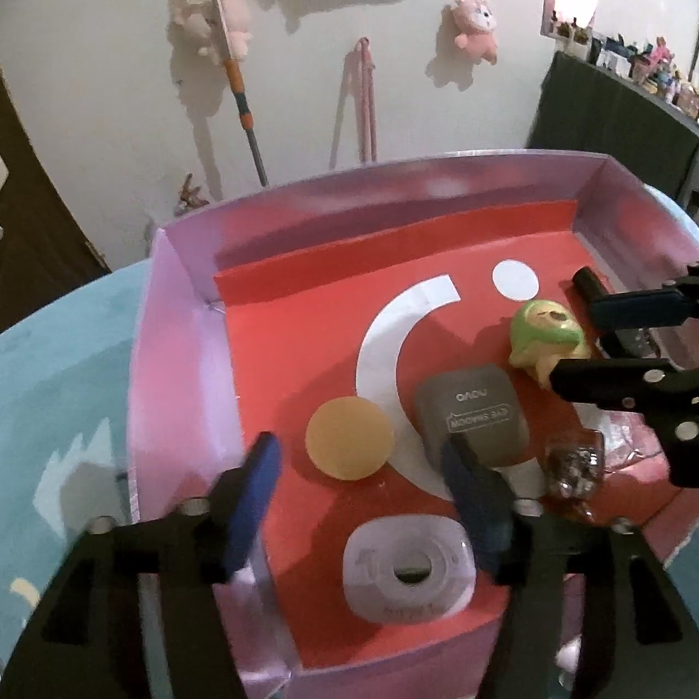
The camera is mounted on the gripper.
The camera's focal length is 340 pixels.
Prompt: the orange ball @ (350,437), width
(Unit: cm)
Response: 4 cm

Prompt: how far between the pink-walled box @ (178,353) and the orange ball @ (350,437)
a: 13 cm
b: 9 cm
Response: b

Prompt: Give me the range from the camera to the orange ball @ (350,437).
a: 14 cm
b: 30 cm
c: 63 cm
d: 7 cm
Response: a

